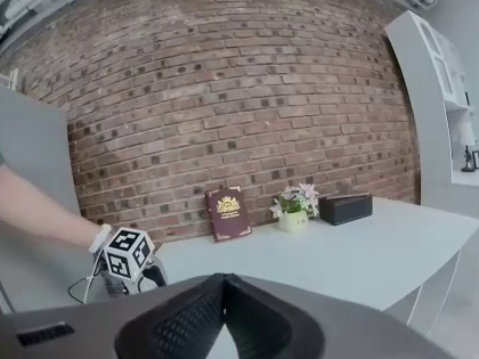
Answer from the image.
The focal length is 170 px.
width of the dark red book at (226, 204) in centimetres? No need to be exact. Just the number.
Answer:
16
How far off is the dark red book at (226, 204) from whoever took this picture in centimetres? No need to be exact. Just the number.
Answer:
73
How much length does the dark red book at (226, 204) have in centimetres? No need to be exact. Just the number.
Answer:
22
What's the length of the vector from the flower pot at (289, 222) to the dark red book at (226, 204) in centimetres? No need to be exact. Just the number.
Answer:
27
